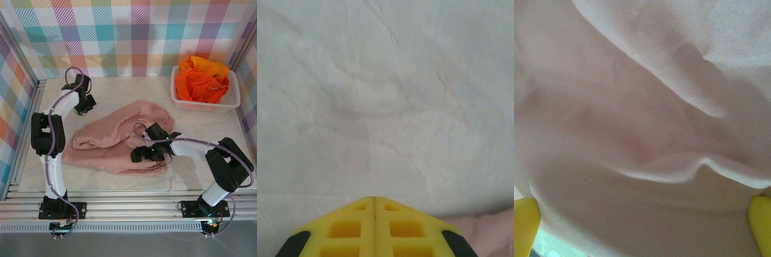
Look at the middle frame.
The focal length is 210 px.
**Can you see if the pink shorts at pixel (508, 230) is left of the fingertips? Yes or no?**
no

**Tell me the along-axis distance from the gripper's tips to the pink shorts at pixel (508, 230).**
2.2 in

